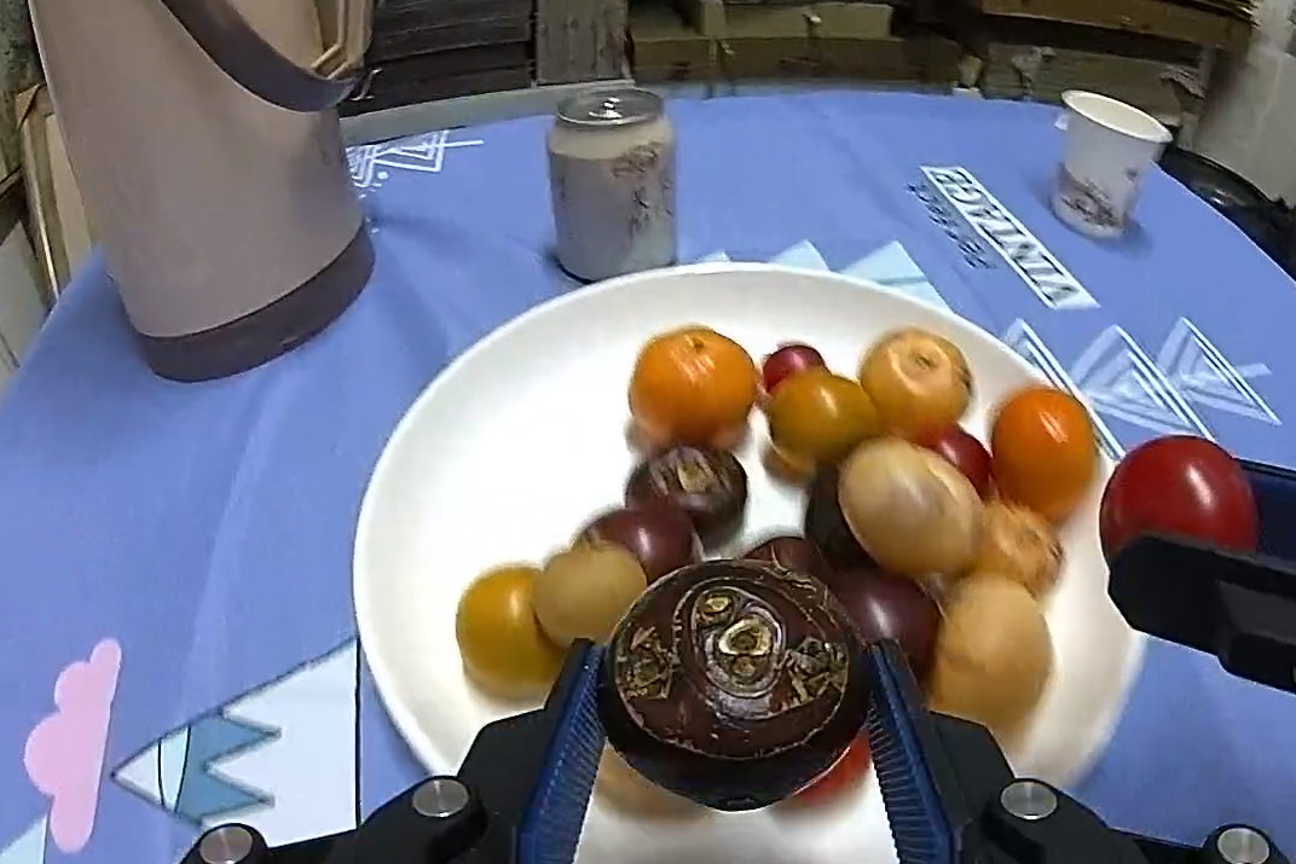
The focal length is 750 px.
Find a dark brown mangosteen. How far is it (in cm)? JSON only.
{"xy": [735, 688], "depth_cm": 10.3}
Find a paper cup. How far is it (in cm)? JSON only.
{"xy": [1110, 162], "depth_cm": 40.0}
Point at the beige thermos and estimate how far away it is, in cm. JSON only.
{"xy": [191, 47], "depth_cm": 21.0}
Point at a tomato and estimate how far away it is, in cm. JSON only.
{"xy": [1179, 500], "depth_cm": 10.8}
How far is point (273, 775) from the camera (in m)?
0.188
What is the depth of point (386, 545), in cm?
21.5
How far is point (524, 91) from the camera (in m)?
1.166
